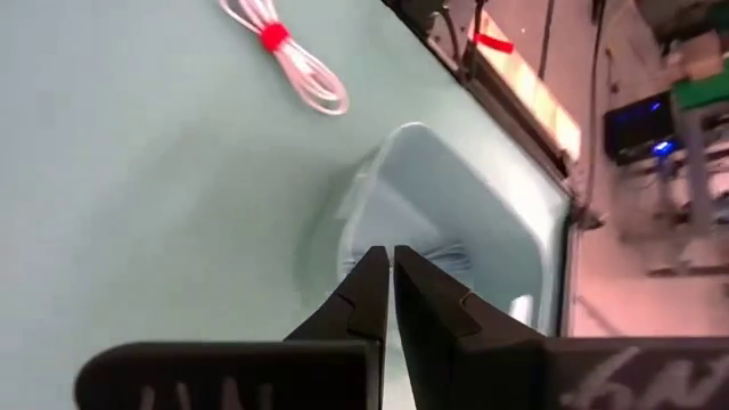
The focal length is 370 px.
Prompt: At what distance from the camera does the surface at (567, 199) appear in cm?
Response: 51.7 cm

Prompt: Could you estimate how far the surface at (682, 264) is from the camera in cm?
Response: 289.7 cm

Prompt: Give me the range from the camera to the surface at (714, 227). (Unit: cm)
Response: 242.2 cm

Prompt: Depth-wise, which is further back, the surface at (714, 369) or the surface at (530, 144)?
Response: The surface at (530, 144)

Prompt: How far does the camera sit from the surface at (297, 253) in cm?
Response: 25.9 cm

Prompt: How far is it from the surface at (567, 199) over to the surface at (297, 253) in cm?
Response: 42.3 cm

Prompt: Tell me how far into the scene the surface at (238, 248) sits, measured from the camera. (Unit: cm)
Response: 23.6 cm

